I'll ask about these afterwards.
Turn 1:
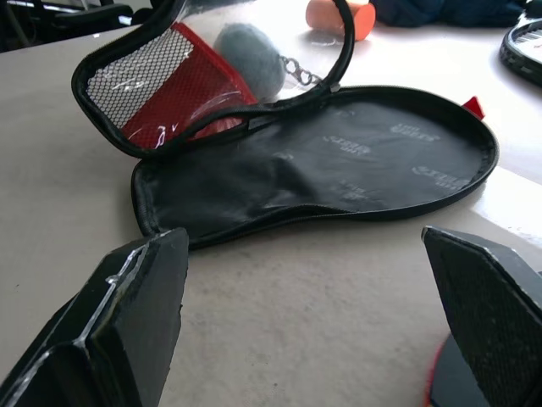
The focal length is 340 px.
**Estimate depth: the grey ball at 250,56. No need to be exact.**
0.29 metres

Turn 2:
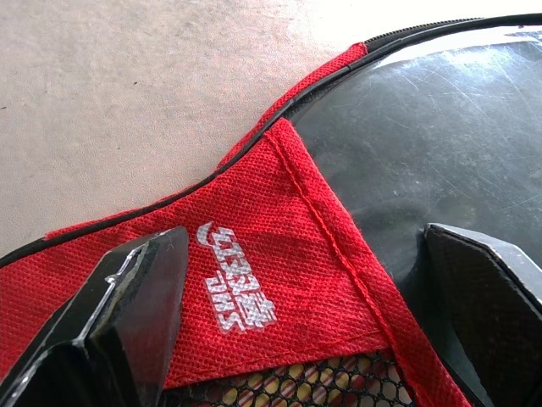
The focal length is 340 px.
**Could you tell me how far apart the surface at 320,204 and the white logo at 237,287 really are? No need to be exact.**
0.03 metres

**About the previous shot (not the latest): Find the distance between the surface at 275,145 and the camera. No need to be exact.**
0.24 metres

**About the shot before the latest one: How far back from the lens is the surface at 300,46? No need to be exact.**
0.40 metres

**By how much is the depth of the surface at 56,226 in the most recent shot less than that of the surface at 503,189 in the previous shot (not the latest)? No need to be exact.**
0.09 metres

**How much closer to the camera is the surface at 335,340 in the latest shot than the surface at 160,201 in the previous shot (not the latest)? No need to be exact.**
0.12 metres

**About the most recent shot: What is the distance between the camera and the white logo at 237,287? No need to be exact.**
0.10 metres

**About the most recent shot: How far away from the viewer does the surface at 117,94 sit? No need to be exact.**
0.13 metres

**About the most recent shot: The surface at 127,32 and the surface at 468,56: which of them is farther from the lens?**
the surface at 127,32

